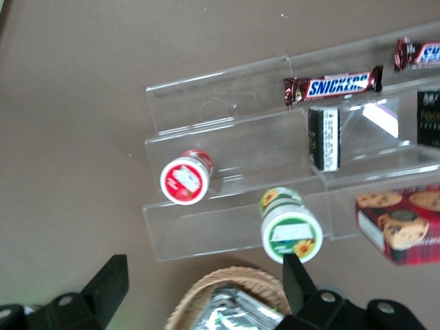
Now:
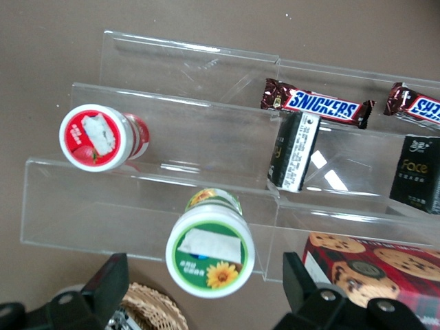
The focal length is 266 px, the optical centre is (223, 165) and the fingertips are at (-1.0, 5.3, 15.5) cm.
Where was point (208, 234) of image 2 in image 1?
[286, 226]
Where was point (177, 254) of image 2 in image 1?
[271, 243]
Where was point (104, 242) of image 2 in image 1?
[211, 246]
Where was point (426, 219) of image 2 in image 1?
out of view
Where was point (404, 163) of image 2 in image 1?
[421, 115]
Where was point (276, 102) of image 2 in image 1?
[297, 95]
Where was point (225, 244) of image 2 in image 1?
[300, 229]
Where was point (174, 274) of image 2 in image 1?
[274, 256]
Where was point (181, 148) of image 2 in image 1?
[237, 161]
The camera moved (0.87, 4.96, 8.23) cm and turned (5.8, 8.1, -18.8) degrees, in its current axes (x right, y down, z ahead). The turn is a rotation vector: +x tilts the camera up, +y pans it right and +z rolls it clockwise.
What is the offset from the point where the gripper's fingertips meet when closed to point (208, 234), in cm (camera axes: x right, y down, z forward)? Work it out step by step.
In image 1: (286, 226)
Lens distortion: small
Corrected for the turn = (286, 226) rotated by (-5.8, -8.1, 18.8) degrees = (222, 265)
Parallax in y = 265 - 234 = 31 px
Pixels from centre = 265 - 165 = 100 px
Depth = (focal length × move down - pixels from centre × move ahead) / parallax = (266 × 4.96 - 100 × 8.23) / 31 = (1319.36 - 823) / 31 = 496.36 / 31 = 16.0 cm
Right of the camera = (x - centre x) × depth / focal length = (208 - 223) × 16.0 / 266 = -0.9 cm
Down from the camera = (y - centre y) × depth / focal length = (234 - 165) × 16.0 / 266 = 4.2 cm
From the fingertips = (right, down, depth) - fingertips = (-0.9, 4.2, 16.0) - (-1.0, 5.3, 15.5) = (0.1, -1.1, 0.5) cm
Between the fingers? maybe
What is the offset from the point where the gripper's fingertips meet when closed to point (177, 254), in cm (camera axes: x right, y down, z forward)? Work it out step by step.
In image 1: (271, 243)
Lens distortion: small
Corrected for the turn = (271, 243) rotated by (-5.8, -8.1, 18.8) degrees = (202, 278)
Parallax in x = 202 - 177 = 25 px
Pixels from centre = 202 - 223 = -21 px
Depth = (focal length × move right - pixels from centre × move ahead) / parallax = (266 × 0.87 - (-21) × 8.23) / 25 = (231.42 - (-172.83)) / 25 = 404.25 / 25 = 16.2 cm
Right of the camera = (x - centre x) × depth / focal length = (177 - 223) × 16.2 / 266 = -2.8 cm
Down from the camera = (y - centre y) × depth / focal length = (254 - 165) × 16.2 / 266 = 5.4 cm
From the fingertips = (right, down, depth) - fingertips = (-2.8, 5.4, 16.2) - (-1.0, 5.3, 15.5) = (-1.8, 0.1, 0.7) cm
Between the fingers? maybe
